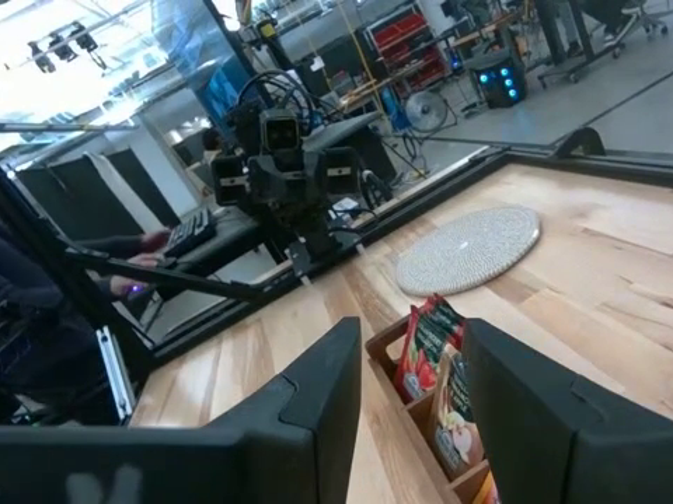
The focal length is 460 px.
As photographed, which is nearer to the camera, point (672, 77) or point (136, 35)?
point (672, 77)

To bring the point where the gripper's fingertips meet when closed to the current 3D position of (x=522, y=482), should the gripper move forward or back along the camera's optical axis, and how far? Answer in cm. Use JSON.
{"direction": "back", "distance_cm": 3.6}

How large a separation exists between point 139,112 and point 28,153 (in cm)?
103.6

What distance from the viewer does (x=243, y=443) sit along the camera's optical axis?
36 millimetres

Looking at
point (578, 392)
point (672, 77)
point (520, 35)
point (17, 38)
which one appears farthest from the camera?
point (520, 35)

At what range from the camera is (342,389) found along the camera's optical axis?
77 mm

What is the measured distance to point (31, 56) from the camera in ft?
13.667

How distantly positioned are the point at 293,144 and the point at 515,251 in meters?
0.317

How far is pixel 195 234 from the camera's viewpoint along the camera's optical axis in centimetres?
126.2

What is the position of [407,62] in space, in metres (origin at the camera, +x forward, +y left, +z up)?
(4.672, -0.741, 1.967)

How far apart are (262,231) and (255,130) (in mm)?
557

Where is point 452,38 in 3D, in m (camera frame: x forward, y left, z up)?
(4.638, -1.206, 2.218)

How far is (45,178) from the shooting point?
399.2 centimetres

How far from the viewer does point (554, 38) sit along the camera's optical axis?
14.151ft

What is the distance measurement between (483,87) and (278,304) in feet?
14.586

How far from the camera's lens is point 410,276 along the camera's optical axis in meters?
0.590

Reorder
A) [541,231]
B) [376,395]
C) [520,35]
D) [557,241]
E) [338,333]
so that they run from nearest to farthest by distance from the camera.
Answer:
[338,333] → [376,395] → [557,241] → [541,231] → [520,35]

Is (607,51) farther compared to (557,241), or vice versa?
(607,51)

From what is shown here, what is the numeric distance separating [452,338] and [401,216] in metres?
0.484

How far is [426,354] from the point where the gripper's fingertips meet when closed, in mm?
250

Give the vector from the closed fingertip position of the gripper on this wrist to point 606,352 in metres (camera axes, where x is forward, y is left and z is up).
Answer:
(0.220, -0.186, -0.057)

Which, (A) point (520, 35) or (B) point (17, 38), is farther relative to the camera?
(A) point (520, 35)

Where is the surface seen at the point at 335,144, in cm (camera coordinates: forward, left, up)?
(121.5, -0.1, 28.5)

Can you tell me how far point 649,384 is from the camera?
287 millimetres

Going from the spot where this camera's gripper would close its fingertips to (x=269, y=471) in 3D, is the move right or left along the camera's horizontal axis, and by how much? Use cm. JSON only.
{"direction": "left", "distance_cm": 2.5}

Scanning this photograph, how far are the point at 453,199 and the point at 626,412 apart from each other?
74.4cm

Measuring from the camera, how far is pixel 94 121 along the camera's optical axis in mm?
4457
